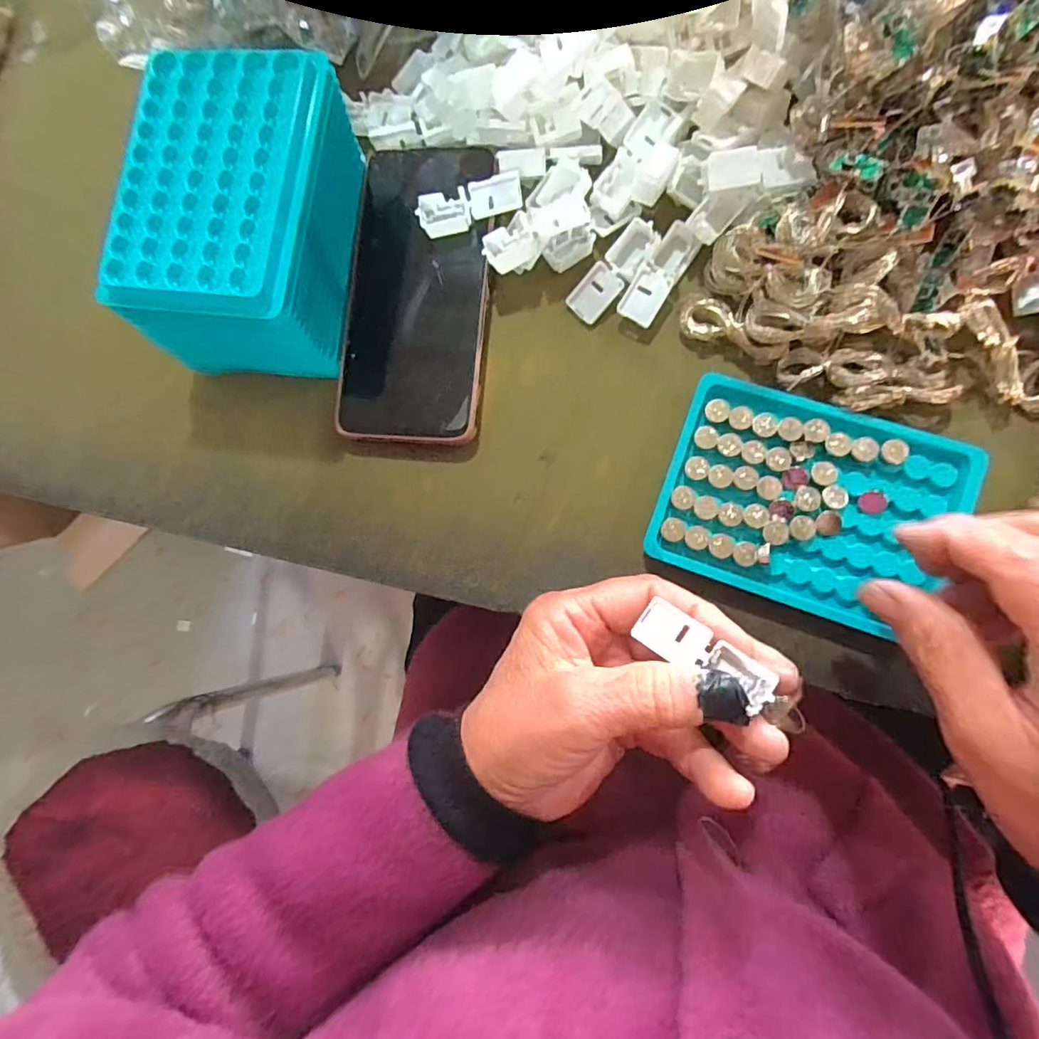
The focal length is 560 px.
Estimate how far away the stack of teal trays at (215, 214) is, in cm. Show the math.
Edge pixels: (229, 49), (229, 373)
True size ≈ 16.6 cm
Size in the image = 373 - 49 = 324 px
Distance = focal length * true size / size in the image = 560 * 16.6 / 324 = 28.7 cm
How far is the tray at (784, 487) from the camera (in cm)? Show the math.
Edge pixels: (689, 408), (977, 507)
True size ≈ 14.4 cm
Size in the image = sqrt((977 - 689)^2 + (507 - 408)^2) = 305 px
Distance = focal length * true size / size in the image = 560 * 14.4 / 305 = 26.4 cm
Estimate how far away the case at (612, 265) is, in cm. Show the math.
Edge pixels: (652, 224), (574, 315)
True size ≈ 6.4 cm
Size in the image = sqrt((652 - 574)^2 + (315 - 224)^2) = 120 px
Distance = focal length * true size / size in the image = 560 * 6.4 / 120 = 29.9 cm
